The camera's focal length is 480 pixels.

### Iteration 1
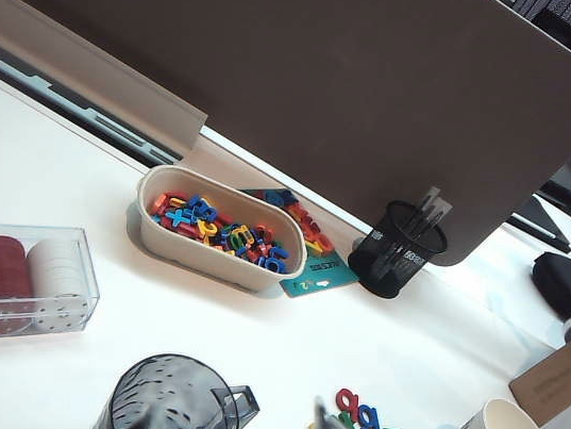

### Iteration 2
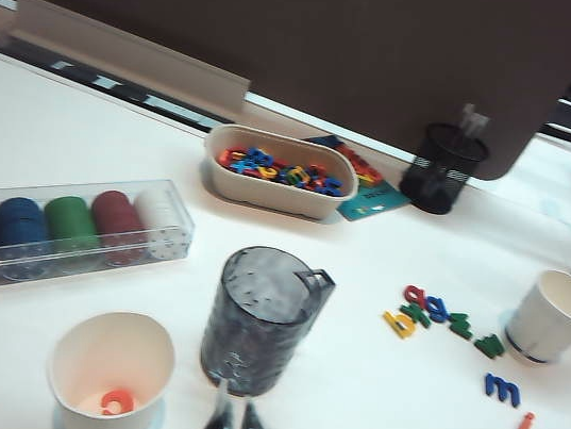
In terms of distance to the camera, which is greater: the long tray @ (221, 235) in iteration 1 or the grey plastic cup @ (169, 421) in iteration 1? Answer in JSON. {"result": "long tray"}
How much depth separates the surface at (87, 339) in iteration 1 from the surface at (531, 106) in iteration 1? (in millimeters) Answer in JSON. {"result_mm": 195}

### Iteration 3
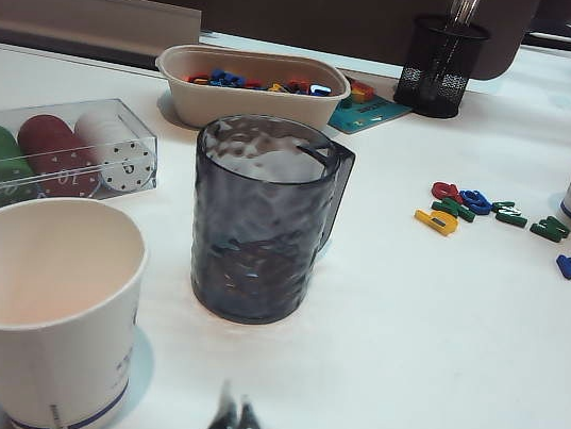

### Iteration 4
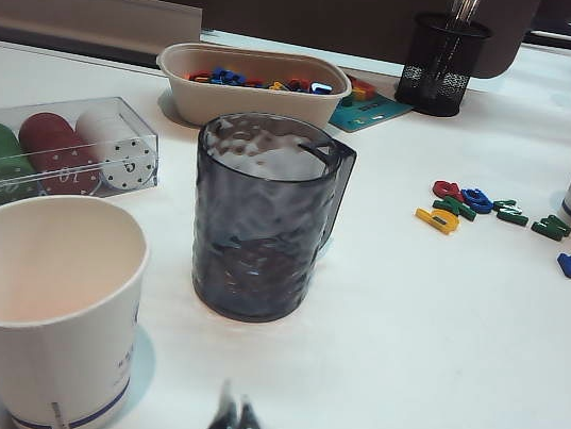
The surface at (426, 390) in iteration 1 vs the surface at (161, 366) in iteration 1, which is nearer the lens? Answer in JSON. {"result": "surface at (161, 366) in iteration 1"}
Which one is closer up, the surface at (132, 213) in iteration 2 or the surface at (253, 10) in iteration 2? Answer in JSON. {"result": "surface at (132, 213) in iteration 2"}

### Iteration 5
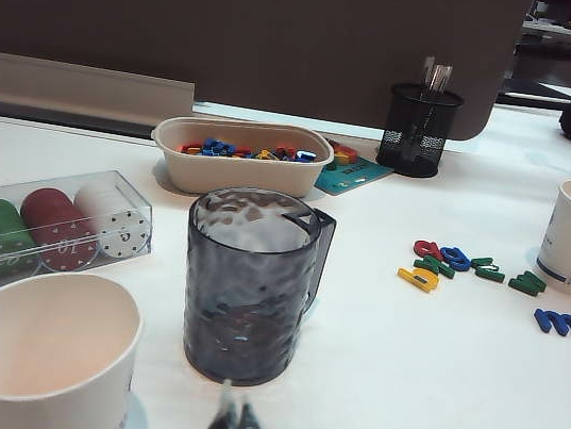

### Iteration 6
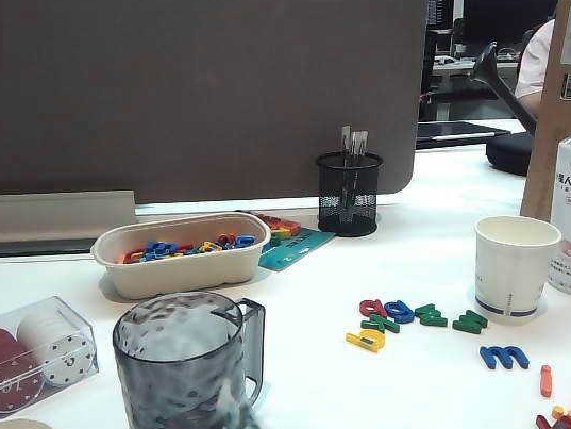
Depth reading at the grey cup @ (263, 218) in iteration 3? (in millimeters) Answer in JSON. {"result_mm": 232}
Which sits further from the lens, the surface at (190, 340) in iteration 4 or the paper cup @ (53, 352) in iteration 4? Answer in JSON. {"result": "surface at (190, 340) in iteration 4"}
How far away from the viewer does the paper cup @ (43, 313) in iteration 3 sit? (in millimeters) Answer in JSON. {"result_mm": 225}
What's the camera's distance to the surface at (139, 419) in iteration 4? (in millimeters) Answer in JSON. {"result_mm": 220}
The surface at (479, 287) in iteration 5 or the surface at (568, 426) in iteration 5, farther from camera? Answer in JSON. {"result": "surface at (479, 287) in iteration 5"}
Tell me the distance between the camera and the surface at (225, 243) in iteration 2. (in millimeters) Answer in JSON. {"result_mm": 516}
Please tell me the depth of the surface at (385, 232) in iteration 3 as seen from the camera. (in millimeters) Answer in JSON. {"result_mm": 376}
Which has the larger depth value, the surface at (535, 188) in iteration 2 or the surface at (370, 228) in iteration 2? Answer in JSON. {"result": "surface at (535, 188) in iteration 2"}
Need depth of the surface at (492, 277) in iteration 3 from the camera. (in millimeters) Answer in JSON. {"result_mm": 351}
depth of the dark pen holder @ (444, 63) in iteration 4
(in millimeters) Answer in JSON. {"result_mm": 567}
